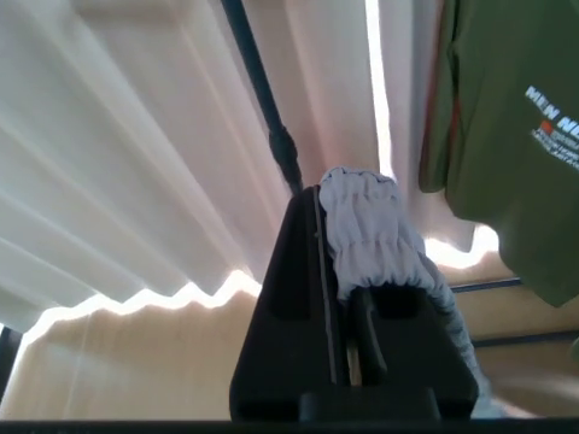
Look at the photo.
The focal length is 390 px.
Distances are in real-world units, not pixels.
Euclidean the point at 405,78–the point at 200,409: 114.7 centimeters.
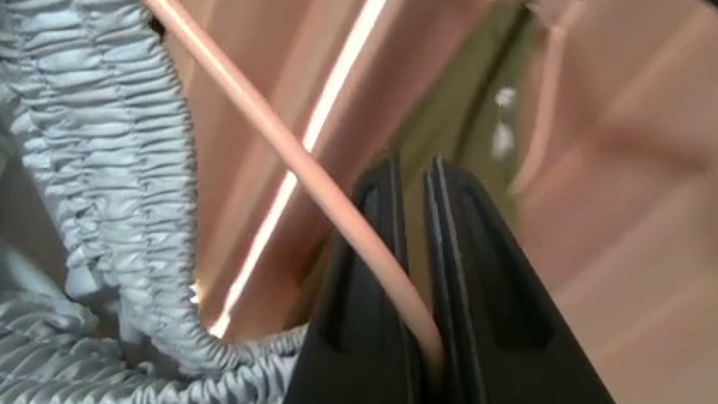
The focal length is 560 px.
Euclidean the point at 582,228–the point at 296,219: 42.1 centimeters.
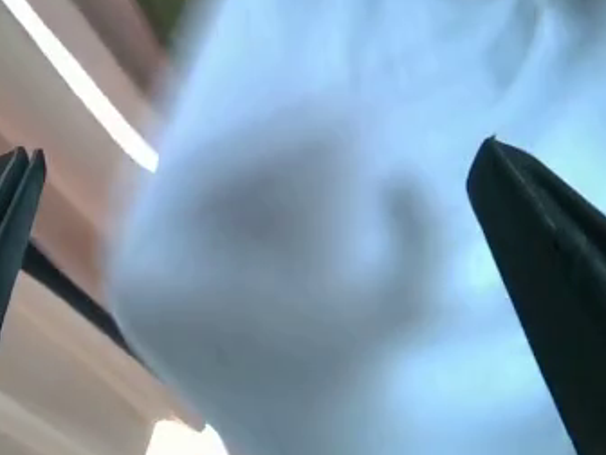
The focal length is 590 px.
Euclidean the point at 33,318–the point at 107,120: 37.6 centimeters.
